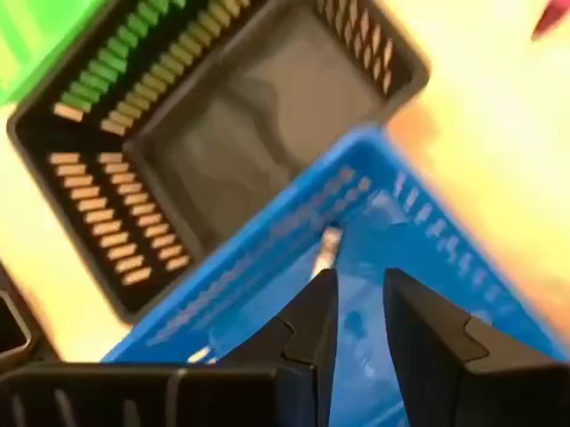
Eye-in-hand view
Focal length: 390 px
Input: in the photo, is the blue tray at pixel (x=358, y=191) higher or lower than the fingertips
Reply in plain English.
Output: In the photo, the blue tray at pixel (x=358, y=191) appears higher than the fingertips.
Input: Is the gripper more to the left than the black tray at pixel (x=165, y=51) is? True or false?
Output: false
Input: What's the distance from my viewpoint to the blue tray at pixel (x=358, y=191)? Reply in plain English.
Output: Around 6.5 inches.
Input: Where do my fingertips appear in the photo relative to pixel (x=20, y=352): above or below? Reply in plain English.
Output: In the photo, the fingertips are above pixel (x=20, y=352).
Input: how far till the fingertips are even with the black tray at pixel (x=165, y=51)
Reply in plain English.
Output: The black tray at pixel (x=165, y=51) is 4.1 inches ahead.
